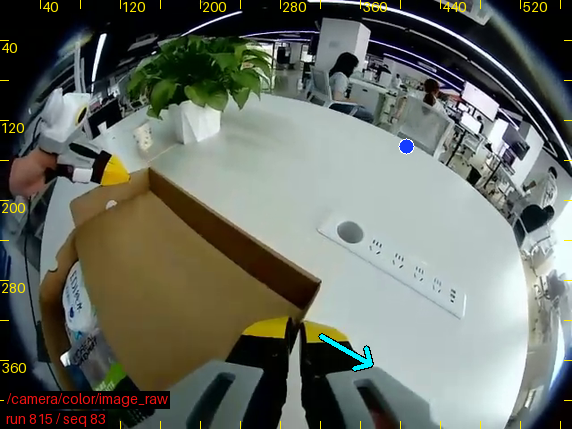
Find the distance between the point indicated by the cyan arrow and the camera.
16.2 cm

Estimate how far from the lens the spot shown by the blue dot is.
55.3 cm

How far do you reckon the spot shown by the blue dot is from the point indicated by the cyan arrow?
69.0 cm

